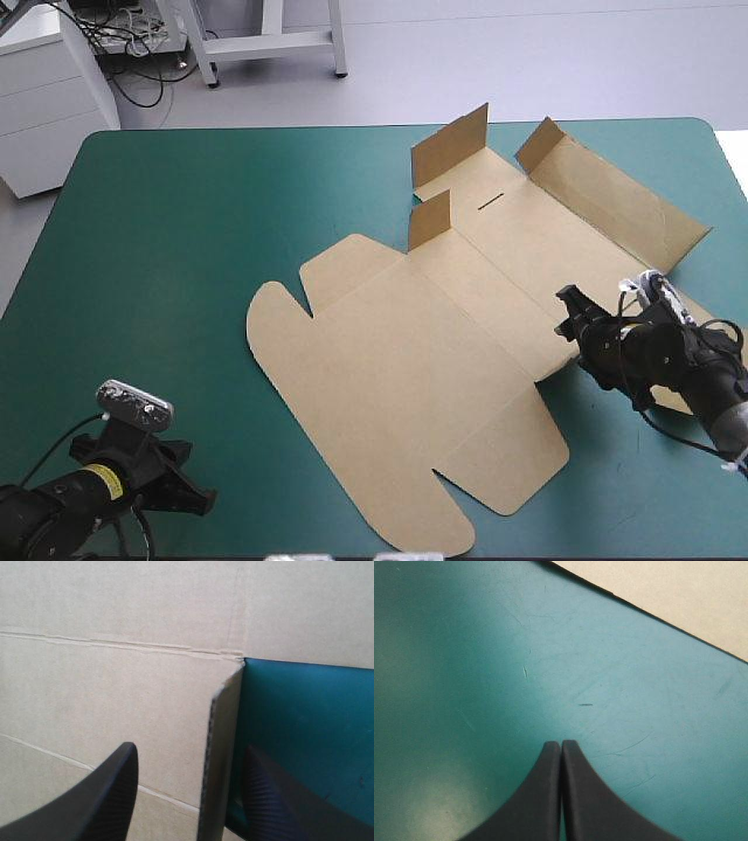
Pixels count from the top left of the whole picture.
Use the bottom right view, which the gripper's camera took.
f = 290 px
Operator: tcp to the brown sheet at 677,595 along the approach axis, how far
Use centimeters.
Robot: roughly 13.1 centimeters
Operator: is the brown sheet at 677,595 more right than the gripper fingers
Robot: yes
